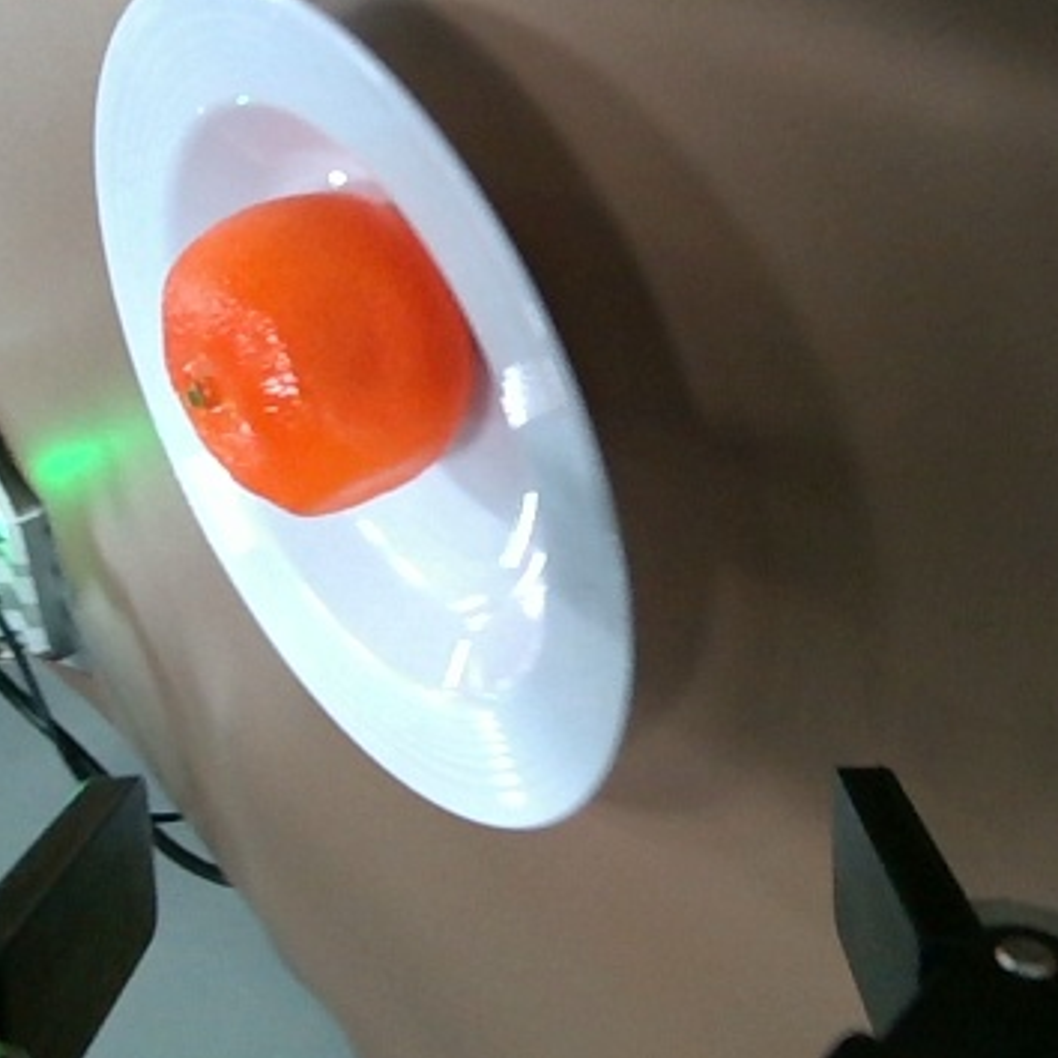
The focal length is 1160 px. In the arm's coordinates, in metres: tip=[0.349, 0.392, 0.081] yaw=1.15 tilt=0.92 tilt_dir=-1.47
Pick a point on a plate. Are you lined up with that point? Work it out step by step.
Plate: pixel (449, 614)
Where the gripper would land if it went straight down: (849, 538)
Error right in the picture: about -0.101 m
Error up in the picture: about -0.075 m
Picture right, in the arm's axes = (cos(yaw), sin(yaw)) = (cos(1.15), sin(1.15)) = (0.408, 0.913)
Picture up, in the arm's axes = (-sin(yaw), cos(yaw)) = (-0.913, 0.408)
Move = error right * picture right + error up * picture up = -0.101 * (0.408, 0.913) + (-0.075) * (-0.913, 0.408) = (0.027, -0.123) m
Goal = tip + move = (0.349, 0.392) + (0.027, -0.123) = (0.376, 0.269) m
Distance to move = sqrt(0.027^2 + (-0.123)^2) = 0.126 m
Lined up (within 0.02 m)? 0.126 >= 0.02, so no
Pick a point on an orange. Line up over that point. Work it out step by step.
Orange: pixel (321, 363)
Where the gripper would land if it went straight down: (849, 538)
Error right in the picture: about -0.096 m
Error up in the picture: about 0.015 m
Picture right, in the arm's axes = (cos(yaw), sin(yaw)) = (cos(1.15), sin(1.15)) = (0.408, 0.913)
Picture up, in the arm's axes = (-sin(yaw), cos(yaw)) = (-0.913, 0.408)
Move = error right * picture right + error up * picture up = -0.096 * (0.408, 0.913) + 0.015 * (-0.913, 0.408) = (-0.053, -0.082) m
Goal = tip + move = (0.349, 0.392) + (-0.053, -0.082) = (0.296, 0.310) m
Distance to move = sqrt((-0.053)^2 + (-0.082)^2) = 0.098 m
Already lined up (within 0.02 m)? 0.098 >= 0.02, so no
